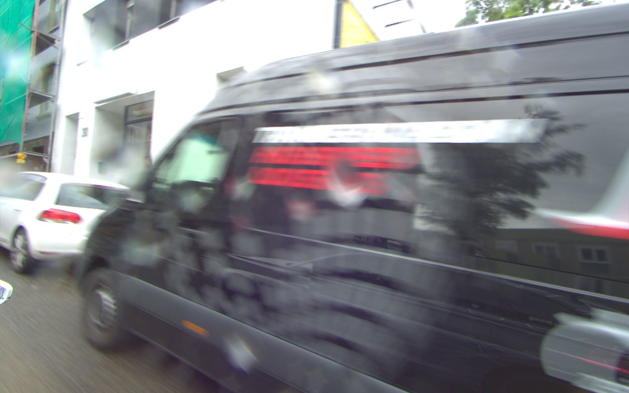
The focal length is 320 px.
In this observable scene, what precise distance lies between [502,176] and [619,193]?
15.0 inches

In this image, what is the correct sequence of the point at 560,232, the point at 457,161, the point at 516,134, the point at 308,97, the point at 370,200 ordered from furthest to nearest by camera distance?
the point at 308,97 > the point at 370,200 > the point at 457,161 > the point at 516,134 > the point at 560,232

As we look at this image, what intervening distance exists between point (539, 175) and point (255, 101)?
1800mm

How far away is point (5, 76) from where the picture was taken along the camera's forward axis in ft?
40.1

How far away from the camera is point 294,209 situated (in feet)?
6.35

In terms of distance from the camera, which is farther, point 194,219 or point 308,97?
point 194,219

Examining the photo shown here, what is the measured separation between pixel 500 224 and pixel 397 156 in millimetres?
543

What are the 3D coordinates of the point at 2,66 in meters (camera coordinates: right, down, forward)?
(-12.01, -5.11, 12.41)

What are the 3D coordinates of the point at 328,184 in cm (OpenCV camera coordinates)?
(7, -11, 186)

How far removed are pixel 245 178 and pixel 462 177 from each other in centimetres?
129

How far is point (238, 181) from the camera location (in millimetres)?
2185

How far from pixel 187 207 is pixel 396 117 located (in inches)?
61.6

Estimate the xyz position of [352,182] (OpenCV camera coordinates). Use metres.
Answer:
(0.19, -0.12, 1.73)

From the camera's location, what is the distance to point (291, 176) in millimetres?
2030

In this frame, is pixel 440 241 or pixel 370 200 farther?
pixel 370 200

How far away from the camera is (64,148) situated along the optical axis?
1125cm

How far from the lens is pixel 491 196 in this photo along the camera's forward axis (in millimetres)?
1380

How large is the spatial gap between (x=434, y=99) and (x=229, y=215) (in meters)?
1.41

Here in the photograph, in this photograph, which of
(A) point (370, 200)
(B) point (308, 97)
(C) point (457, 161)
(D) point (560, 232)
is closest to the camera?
(D) point (560, 232)

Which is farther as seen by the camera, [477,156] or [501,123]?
[477,156]

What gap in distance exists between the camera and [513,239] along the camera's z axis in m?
1.34

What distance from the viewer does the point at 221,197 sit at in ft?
7.41

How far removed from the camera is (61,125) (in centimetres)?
1134
